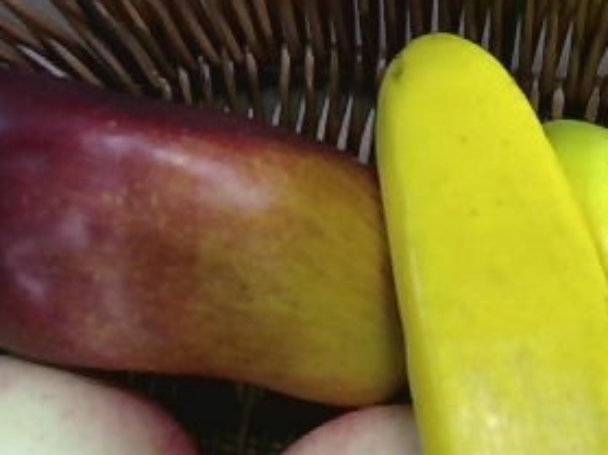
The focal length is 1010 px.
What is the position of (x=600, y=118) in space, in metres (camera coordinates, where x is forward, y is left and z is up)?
(0.239, -0.072, 0.026)

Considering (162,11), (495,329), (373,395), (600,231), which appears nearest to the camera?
(495,329)

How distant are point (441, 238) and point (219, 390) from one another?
4.01 inches

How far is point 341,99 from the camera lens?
250 mm

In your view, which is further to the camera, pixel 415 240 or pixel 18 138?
pixel 18 138

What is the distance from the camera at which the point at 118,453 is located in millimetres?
204

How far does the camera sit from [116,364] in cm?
21.2

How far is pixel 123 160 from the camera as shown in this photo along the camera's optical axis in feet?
0.667

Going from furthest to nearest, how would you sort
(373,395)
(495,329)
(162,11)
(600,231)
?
(162,11) > (373,395) > (600,231) > (495,329)

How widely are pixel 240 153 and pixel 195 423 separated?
3.35 inches

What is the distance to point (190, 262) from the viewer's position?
20.3 cm

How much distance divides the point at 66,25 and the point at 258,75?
0.046m

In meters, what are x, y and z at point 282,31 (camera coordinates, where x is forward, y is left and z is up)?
(0.244, 0.005, 0.048)

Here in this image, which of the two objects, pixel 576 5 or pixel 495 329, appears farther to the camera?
pixel 576 5

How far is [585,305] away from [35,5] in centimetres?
14.5

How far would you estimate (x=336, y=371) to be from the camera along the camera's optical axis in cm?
20.9

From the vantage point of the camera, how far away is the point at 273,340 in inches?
8.12

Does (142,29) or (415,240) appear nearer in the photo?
(415,240)

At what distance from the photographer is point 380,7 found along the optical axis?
23.5 cm

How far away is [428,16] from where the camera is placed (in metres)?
0.232

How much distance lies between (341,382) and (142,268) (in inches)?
1.82

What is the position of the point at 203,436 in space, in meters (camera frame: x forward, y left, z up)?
(0.260, 0.024, -0.052)

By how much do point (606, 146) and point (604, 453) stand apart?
0.254 ft
